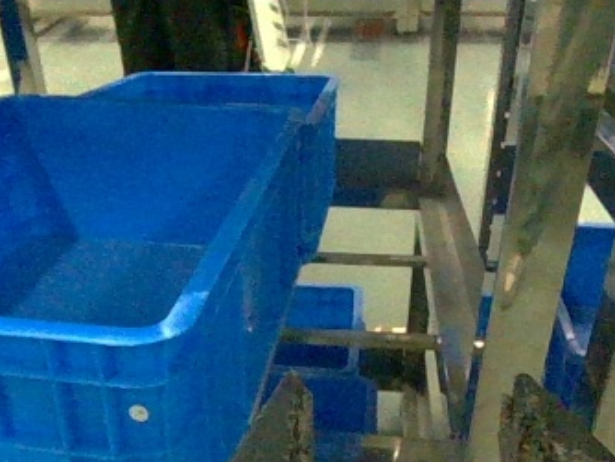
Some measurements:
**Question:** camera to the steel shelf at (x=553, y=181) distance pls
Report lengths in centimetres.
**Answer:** 38.5

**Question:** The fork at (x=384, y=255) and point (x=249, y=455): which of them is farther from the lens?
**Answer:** Not visible.

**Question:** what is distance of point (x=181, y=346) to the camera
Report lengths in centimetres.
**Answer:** 36.0

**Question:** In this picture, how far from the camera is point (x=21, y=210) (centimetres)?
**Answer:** 79.4

